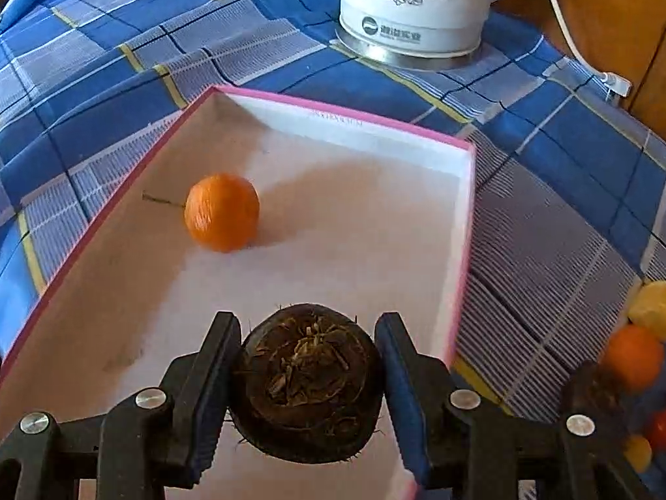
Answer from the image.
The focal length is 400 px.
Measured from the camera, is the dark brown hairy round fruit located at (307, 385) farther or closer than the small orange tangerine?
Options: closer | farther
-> closer
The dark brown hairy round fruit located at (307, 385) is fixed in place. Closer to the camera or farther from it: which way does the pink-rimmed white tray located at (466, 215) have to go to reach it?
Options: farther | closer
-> closer
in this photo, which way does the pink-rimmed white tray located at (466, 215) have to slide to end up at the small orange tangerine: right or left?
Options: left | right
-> left
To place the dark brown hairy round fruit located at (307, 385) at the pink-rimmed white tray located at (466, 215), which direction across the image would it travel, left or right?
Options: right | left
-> right
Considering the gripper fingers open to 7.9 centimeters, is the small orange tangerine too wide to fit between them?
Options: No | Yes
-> No
